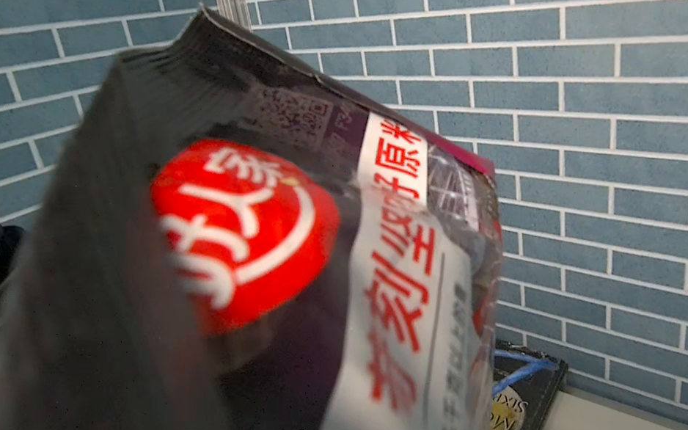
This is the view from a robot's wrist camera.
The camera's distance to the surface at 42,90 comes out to 691mm.
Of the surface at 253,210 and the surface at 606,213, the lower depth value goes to the surface at 253,210.
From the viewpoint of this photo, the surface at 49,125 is 704mm away.
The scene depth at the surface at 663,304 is 581mm.
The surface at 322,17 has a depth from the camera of 769mm.
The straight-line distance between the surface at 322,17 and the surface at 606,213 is 499mm.
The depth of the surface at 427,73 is 683mm.
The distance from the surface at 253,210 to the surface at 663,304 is 665mm.
